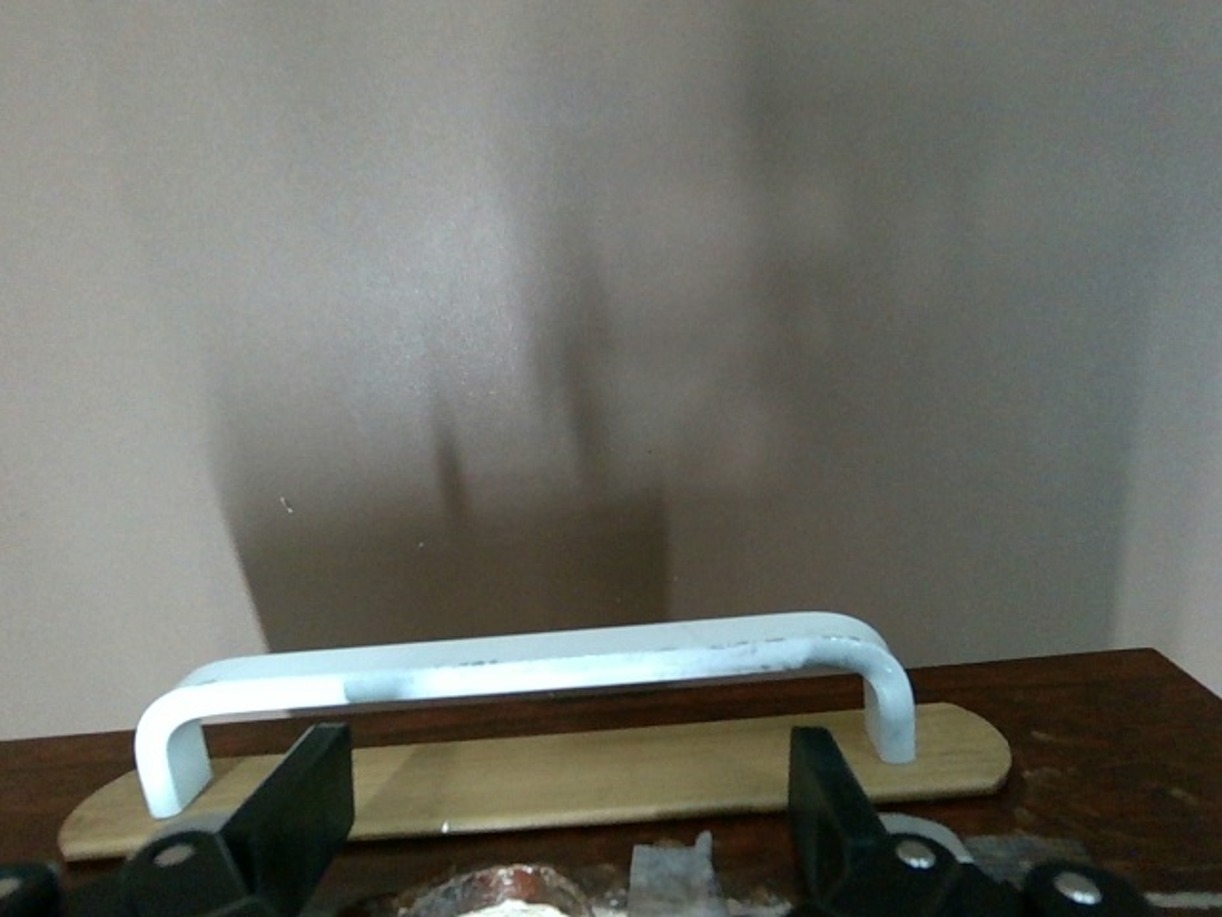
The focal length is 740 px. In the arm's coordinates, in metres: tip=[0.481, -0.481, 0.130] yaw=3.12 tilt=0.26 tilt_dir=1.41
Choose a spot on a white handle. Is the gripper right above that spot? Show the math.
White handle: at (518, 673)
Spot straight below the gripper: (570, 746)
Offset right in the picture ≈ -0.009 m
Offset up in the picture ≈ 0.025 m
Picture right, in the arm's axes = (cos(yaw), sin(yaw)) = (cos(3.12), sin(3.12)) = (-1.000, 0.022)
Picture up, in the arm's axes = (-sin(yaw), cos(yaw)) = (-0.022, -1.000)
Move = offset right * picture right + offset up * picture up = -0.009 * (-1.000, 0.022) + 0.025 * (-0.022, -1.000) = (0.008, -0.025) m
Target = tip + move = (0.481, -0.481) + (0.008, -0.025) = (0.489, -0.506) m
Distance to move = sqrt(0.008^2 + (-0.025)^2) = 0.026 m
Lined up (within 0.02 m)? 0.026 >= 0.02, so no
